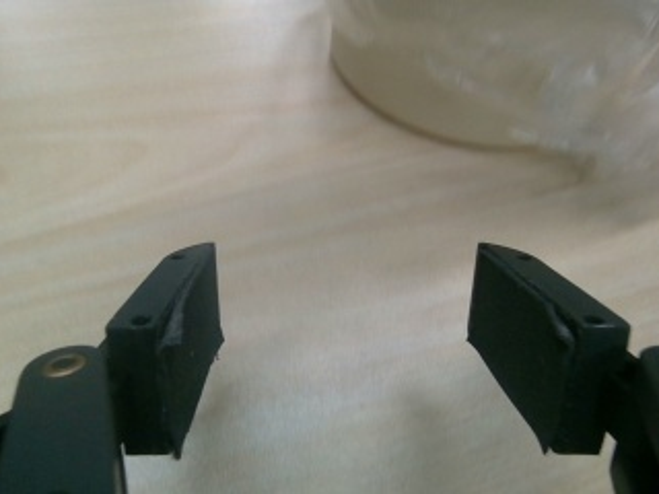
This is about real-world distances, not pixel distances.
direct distance the spot at pixel column 538, row 412–the spot at pixel column 493, row 420: 2in.
the spot at pixel column 437, row 239 camera range: 6in.
the spot at pixel column 493, row 420 observed depth: 5in.
d(the spot at pixel column 517, row 453, the spot at pixel column 612, row 33): 5in.
spatial distance the spot at pixel column 48, row 324 to the spot at pixel column 474, row 184: 6in.
the spot at pixel column 612, row 33 z-depth: 5in.
the spot at pixel column 48, row 324 vs the spot at pixel column 538, row 412 farther: The spot at pixel column 48, row 324.
